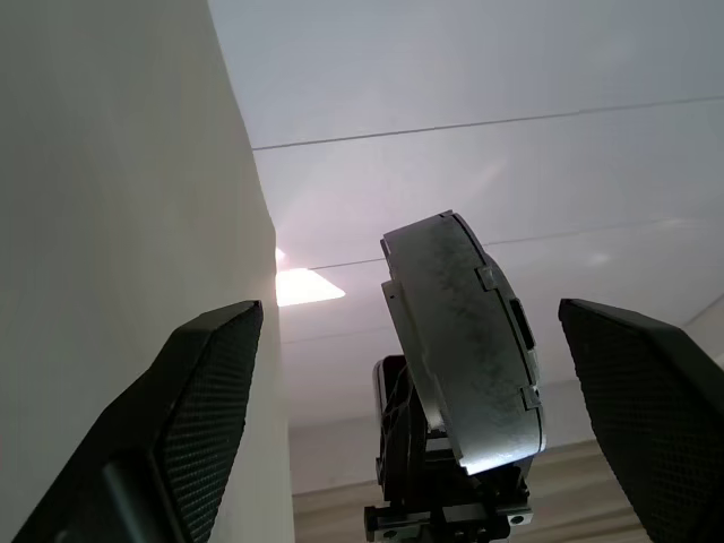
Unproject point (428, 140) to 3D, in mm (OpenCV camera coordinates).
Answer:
(112, -228, 756)

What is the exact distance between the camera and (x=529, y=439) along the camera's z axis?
0.106m

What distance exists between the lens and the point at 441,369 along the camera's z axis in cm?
10.7

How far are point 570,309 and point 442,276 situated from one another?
0.031 meters

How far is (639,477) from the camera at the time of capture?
0.076 m

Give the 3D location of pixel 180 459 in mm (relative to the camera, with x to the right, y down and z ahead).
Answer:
(-26, 27, 63)

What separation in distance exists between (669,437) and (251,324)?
0.260 ft

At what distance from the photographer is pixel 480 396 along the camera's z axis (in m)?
0.106

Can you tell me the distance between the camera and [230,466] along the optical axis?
8.4 cm

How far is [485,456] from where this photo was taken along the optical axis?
0.106 metres

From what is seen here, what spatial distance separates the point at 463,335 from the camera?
109 millimetres

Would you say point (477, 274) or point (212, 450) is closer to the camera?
point (212, 450)

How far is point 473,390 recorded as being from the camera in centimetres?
10.7

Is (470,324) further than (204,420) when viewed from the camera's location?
Yes

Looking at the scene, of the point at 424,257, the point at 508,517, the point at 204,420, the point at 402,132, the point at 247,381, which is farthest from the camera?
the point at 402,132

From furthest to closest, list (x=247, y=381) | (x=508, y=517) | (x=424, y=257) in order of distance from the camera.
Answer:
(x=508, y=517) > (x=424, y=257) > (x=247, y=381)

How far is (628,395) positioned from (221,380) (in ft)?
0.237

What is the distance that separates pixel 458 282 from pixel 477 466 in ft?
0.149

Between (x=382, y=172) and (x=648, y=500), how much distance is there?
749mm

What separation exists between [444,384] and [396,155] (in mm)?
705

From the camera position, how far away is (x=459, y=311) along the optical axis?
0.363 ft

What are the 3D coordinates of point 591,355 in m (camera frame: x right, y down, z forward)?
(0.048, 0.017, 0.092)

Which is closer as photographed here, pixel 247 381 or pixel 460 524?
pixel 247 381
